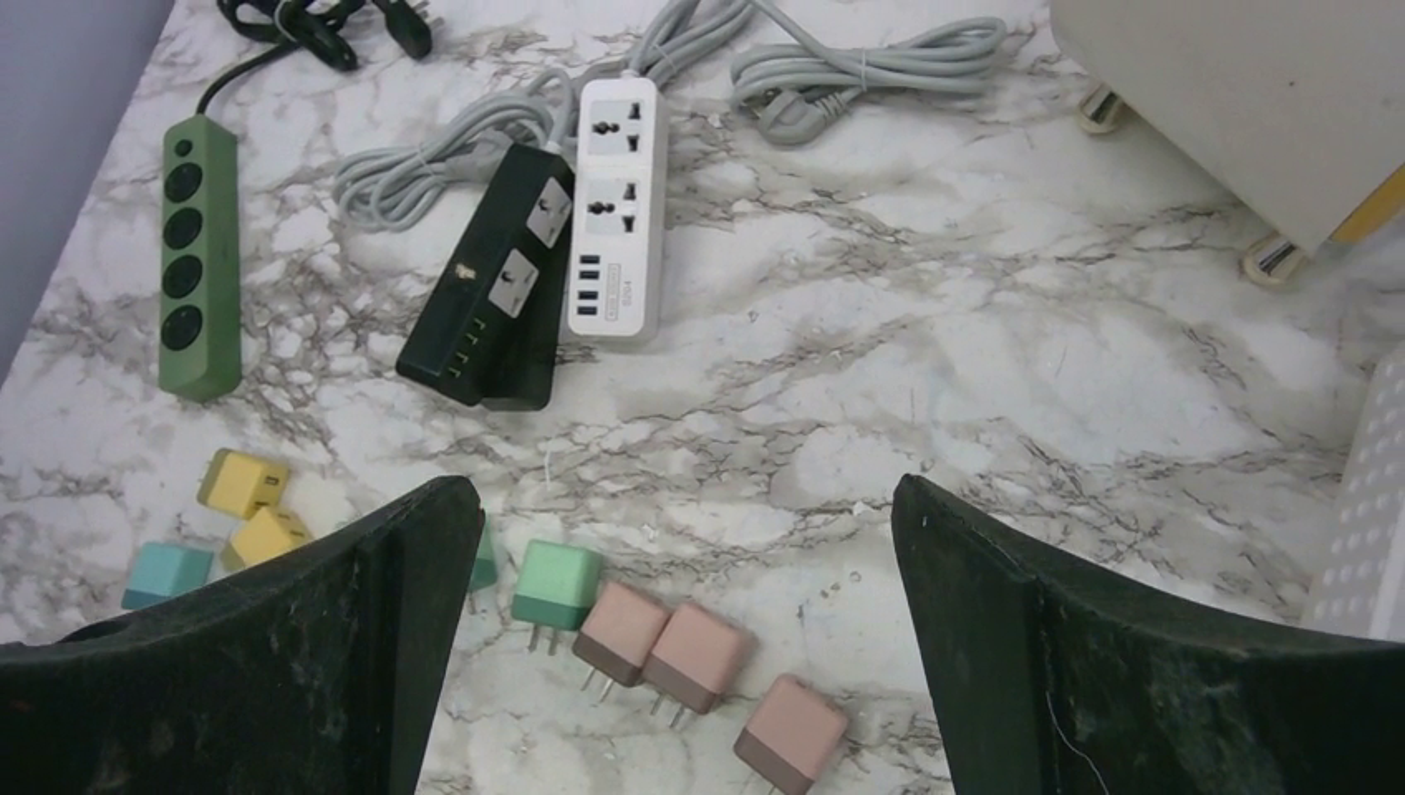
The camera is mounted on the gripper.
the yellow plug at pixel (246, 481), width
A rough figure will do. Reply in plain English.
A gripper closing on the yellow plug at pixel (246, 481) needs an opening of about 5cm.
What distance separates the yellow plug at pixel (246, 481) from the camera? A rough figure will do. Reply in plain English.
From the viewpoint of this photo, the yellow plug at pixel (246, 481) is 48cm away.
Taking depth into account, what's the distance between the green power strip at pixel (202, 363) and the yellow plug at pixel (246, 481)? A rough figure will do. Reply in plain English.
The distance from the green power strip at pixel (202, 363) to the yellow plug at pixel (246, 481) is 11cm.
